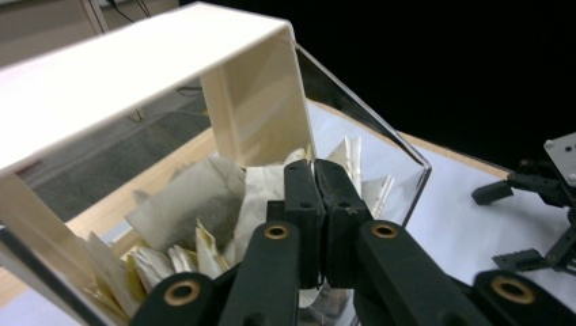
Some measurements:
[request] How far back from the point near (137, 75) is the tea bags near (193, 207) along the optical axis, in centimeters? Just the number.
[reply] 3.7
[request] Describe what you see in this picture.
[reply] My black gripper is reaching into a pale container with clear panels that holds many small paper packets, on a white surface with a wooden edge, with part of another black device at the right.
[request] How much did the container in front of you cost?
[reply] I can't tell the container's price from a photo.
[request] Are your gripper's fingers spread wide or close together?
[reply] Close together.
